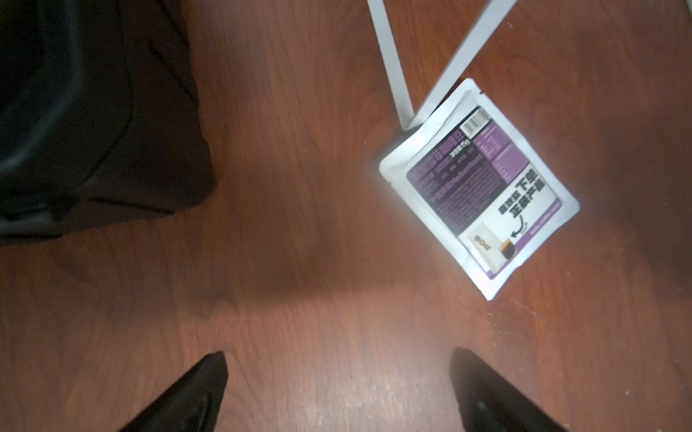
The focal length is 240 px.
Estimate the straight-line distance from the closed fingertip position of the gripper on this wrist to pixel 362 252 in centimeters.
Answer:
8.4

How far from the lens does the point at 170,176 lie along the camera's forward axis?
0.113m

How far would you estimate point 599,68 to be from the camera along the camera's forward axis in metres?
0.201

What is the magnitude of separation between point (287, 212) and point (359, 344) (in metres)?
0.099

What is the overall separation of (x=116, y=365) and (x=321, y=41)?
9.96 inches

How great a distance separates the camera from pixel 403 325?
0.169 m

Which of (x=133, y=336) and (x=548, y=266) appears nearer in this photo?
(x=133, y=336)

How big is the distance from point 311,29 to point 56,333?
0.262m

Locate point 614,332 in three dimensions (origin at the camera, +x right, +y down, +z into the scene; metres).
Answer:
(0.205, 0.078, 0.181)

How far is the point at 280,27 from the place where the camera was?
18.3cm

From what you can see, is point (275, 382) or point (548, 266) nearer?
point (275, 382)

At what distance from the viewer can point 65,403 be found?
0.500 feet

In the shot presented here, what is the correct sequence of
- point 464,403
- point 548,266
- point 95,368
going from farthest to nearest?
point 548,266 > point 95,368 > point 464,403

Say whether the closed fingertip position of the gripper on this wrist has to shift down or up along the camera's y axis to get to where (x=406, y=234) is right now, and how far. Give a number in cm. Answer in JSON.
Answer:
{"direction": "up", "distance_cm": 4.2}

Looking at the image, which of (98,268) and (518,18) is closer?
(98,268)

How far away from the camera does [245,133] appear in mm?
174

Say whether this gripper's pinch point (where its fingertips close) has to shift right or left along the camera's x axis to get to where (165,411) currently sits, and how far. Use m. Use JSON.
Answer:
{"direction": "left", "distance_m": 0.044}

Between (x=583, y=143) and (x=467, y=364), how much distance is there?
212mm

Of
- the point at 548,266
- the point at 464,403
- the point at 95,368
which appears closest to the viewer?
the point at 464,403

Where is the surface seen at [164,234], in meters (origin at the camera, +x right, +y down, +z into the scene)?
(-0.120, 0.009, 0.165)

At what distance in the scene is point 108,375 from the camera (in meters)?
0.155

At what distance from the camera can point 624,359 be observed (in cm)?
18.0

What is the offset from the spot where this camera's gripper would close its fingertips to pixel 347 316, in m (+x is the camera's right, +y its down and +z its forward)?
(0.004, 0.011, 0.073)

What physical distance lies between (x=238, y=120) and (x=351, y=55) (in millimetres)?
97

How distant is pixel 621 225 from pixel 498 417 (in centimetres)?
21.7

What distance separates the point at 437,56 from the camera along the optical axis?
19.0 cm

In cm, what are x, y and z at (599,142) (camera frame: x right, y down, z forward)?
(20.7, -5.9, 19.4)
